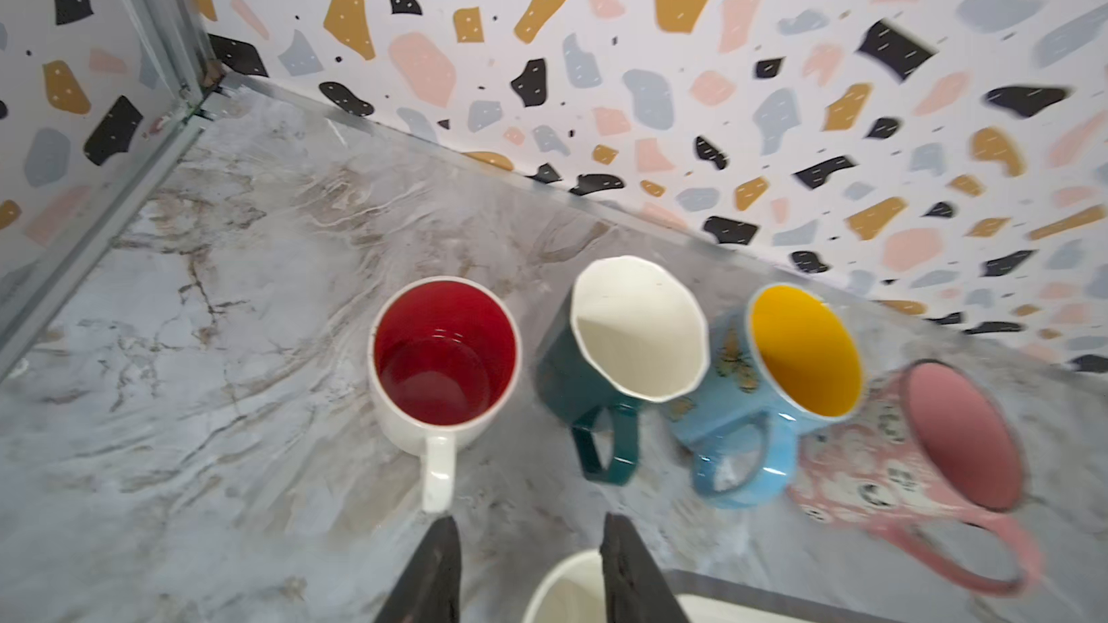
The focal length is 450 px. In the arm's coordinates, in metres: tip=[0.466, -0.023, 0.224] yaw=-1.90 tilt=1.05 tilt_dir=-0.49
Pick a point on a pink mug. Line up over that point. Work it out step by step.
Pink mug: pixel (922, 461)
Spot straight below the gripper: (432, 578)
Error right in the picture ≈ 0.261 m
Error up in the picture ≈ 0.051 m
Picture right, in the arm's axes = (cos(yaw), sin(yaw)) = (cos(-1.90), sin(-1.90)) = (-0.323, -0.946)
Picture up, in the arm's axes = (-sin(yaw), cos(yaw)) = (0.946, -0.323)
Move = error right × picture right + error up × picture up = 0.261 × (-0.323, -0.946) + 0.051 × (0.946, -0.323) = (-0.036, -0.263) m
Target = tip + move = (0.466, -0.023) + (-0.036, -0.263) = (0.430, -0.286) m
Distance to move = √((-0.036)² + (-0.263)²) = 0.265 m
Already lined up (within 0.02 m)? 0.265 ≥ 0.02, so no
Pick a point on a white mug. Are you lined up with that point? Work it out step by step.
White mug: pixel (442, 338)
Spot straight below the gripper: (432, 578)
Error right in the picture ≈ -0.011 m (as if seen from straight overhead; perspective puts the point's pixel right of the landing spot)
Error up in the picture ≈ 0.139 m
Picture right, in the arm's axes = (cos(yaw), sin(yaw)) = (cos(-1.90), sin(-1.90)) = (-0.323, -0.946)
Picture up, in the arm's axes = (-sin(yaw), cos(yaw)) = (0.946, -0.323)
Move = error right × picture right + error up × picture up = -0.011 × (-0.323, -0.946) + 0.139 × (0.946, -0.323) = (0.135, -0.034) m
Target = tip + move = (0.466, -0.023) + (0.135, -0.034) = (0.601, -0.057) m
Distance to move = √(0.135² + (-0.034)²) = 0.139 m
Lined up (within 0.02 m)? 0.139 ≥ 0.02, so no
